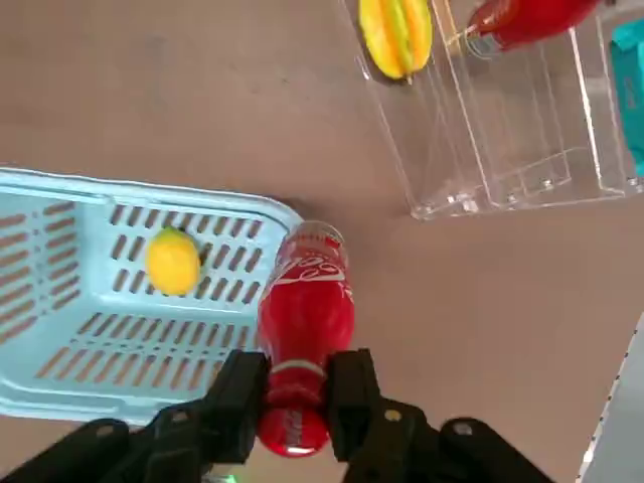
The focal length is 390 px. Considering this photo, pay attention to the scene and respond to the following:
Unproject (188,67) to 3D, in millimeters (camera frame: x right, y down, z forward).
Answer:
(-158, -207, 449)

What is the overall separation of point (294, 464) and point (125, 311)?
359 mm

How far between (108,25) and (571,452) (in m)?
0.904

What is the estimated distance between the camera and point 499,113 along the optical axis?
47.6 centimetres

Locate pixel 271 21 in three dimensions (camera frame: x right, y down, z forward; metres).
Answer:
(-0.061, -0.254, 0.438)

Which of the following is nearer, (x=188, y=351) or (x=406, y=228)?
(x=188, y=351)

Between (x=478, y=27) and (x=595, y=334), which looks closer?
(x=478, y=27)

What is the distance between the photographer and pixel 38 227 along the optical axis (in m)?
0.413

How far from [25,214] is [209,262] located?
0.666 ft

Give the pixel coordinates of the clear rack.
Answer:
(503,130)

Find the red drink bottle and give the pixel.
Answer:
(303, 302)

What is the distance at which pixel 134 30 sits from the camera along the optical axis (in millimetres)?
436

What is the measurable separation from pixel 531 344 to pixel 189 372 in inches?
18.90

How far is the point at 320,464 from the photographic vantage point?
62.5 centimetres

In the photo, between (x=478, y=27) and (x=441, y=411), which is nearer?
(x=478, y=27)

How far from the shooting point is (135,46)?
44.1 centimetres

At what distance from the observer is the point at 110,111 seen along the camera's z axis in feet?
1.507

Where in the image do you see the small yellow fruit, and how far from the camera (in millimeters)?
(172, 262), 458 millimeters

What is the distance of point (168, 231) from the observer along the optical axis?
1.529ft

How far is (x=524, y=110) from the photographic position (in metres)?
0.476
